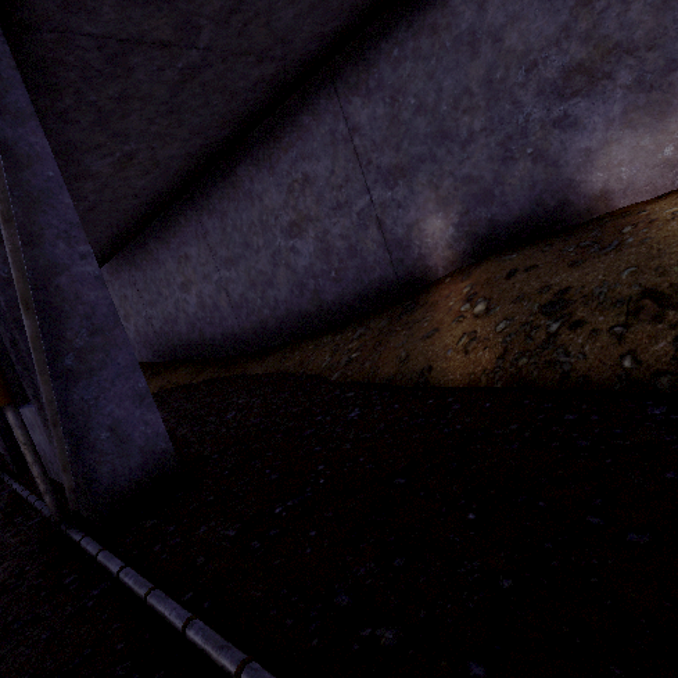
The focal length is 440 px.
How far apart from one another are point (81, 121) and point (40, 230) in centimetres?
261

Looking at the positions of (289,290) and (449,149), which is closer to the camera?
(449,149)

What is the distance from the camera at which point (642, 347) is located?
93.6 inches

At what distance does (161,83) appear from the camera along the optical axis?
179 inches

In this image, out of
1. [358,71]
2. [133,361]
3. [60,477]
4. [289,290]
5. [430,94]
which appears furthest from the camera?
[289,290]

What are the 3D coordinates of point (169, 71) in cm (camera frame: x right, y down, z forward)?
(-170, -269, 438)

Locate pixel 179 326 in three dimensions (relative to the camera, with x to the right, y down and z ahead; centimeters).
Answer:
(-380, -32, 1043)

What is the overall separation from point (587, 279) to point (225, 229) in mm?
6369

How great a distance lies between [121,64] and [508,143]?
3715 millimetres

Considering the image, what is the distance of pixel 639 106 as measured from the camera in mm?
3642

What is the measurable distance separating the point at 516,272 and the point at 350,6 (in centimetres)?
314

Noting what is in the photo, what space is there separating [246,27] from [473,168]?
261cm

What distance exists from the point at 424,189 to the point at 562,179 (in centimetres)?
145

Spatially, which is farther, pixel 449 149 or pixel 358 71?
pixel 358 71

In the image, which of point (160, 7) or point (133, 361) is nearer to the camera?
point (133, 361)

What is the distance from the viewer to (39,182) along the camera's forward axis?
2.86 m

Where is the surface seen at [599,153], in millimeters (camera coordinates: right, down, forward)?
(2260, -1622, 3921)

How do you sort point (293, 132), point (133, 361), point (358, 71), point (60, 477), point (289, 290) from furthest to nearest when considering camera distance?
point (289, 290), point (293, 132), point (358, 71), point (60, 477), point (133, 361)

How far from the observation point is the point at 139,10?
11.3 feet

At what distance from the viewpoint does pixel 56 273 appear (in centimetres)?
285

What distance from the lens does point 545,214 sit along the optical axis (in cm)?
436

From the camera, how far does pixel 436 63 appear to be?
4.57m

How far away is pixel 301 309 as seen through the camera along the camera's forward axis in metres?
7.26
